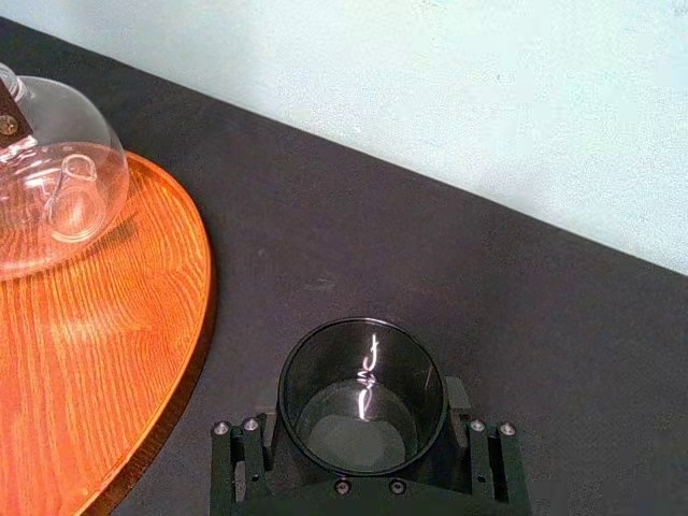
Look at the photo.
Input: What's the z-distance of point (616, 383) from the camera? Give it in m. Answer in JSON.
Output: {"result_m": 0.226}
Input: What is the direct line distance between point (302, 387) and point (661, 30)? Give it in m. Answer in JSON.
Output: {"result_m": 0.250}
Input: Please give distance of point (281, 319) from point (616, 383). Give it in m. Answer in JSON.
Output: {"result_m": 0.188}
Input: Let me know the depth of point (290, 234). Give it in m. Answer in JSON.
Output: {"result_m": 0.294}
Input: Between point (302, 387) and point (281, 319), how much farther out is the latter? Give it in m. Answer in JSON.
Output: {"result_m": 0.060}
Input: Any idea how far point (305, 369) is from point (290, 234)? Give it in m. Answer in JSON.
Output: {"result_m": 0.128}
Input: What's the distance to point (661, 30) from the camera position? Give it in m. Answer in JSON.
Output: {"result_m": 0.212}
